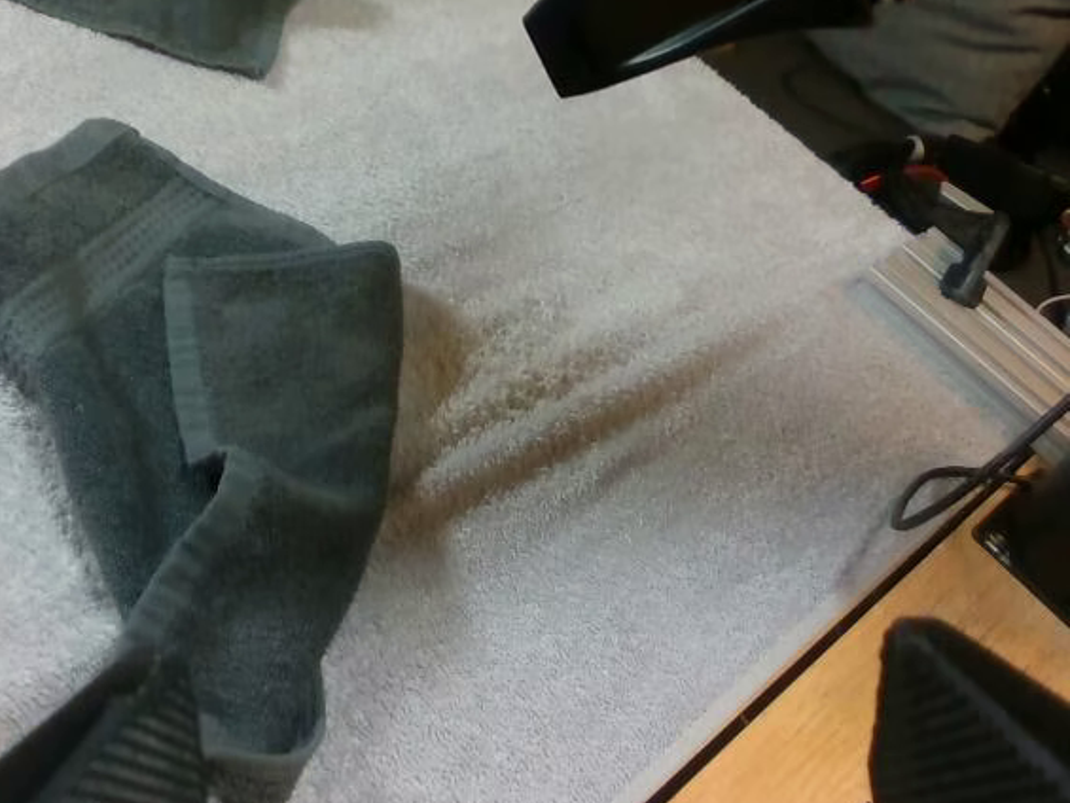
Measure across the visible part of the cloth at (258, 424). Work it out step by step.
Actual size ≈ 14.8 cm
Edge pixels: (80, 516), (399, 352)
Size in pixels = √((399 − 80)² + (516 − 352)²) = 359 px
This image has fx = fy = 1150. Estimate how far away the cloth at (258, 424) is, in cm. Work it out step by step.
Distance from the camera = focal length × actual size ÷ size in pixels = 1150 × 14.8 ÷ 359 = 47.4 cm
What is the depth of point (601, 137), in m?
0.68
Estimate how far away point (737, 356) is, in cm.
57.9
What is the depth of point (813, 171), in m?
0.72
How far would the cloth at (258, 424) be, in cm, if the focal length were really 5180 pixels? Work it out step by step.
Distance from the camera = focal length × actual size ÷ size in pixels = 5180 × 14.8 ÷ 359 = 213.5 cm
